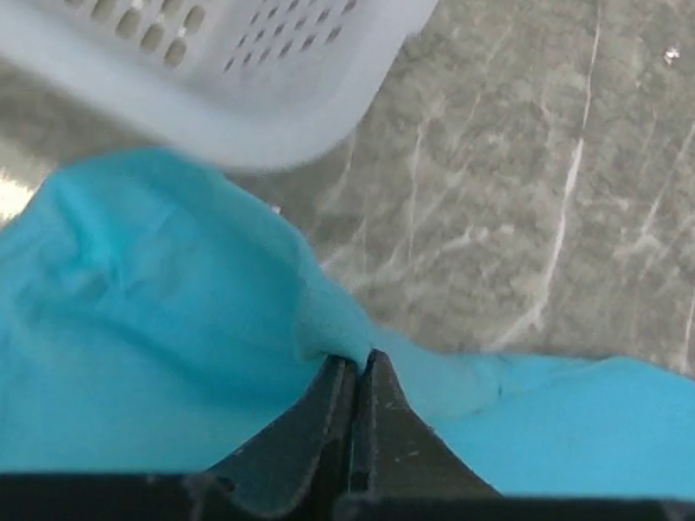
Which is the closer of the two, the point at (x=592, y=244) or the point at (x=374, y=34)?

Closer: the point at (x=374, y=34)

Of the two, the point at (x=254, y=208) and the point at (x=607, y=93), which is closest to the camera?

The point at (x=254, y=208) is closer.

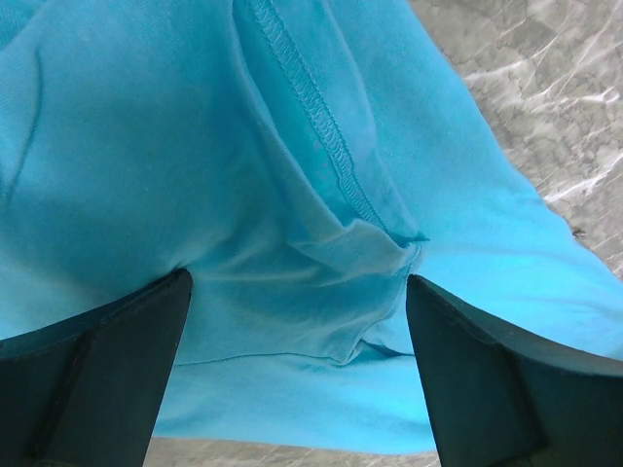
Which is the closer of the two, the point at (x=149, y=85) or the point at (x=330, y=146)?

Closer: the point at (x=149, y=85)

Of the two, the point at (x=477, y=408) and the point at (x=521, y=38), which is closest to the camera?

The point at (x=477, y=408) is closer.

